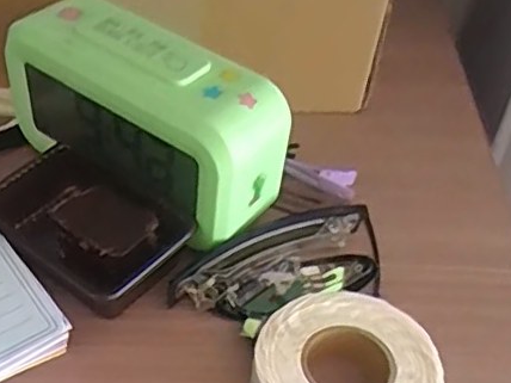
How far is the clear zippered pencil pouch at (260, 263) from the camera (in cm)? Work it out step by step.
Edge pixels: (168, 304), (374, 234)
Real size: about 9.6 cm
Size in the image = sqrt((374 - 168)^2 + (304 - 234)^2) = 218 px
Focal length: about 690 px
Depth = focal length * real size / size in the image = 690 * 9.6 / 218 = 30.4 cm
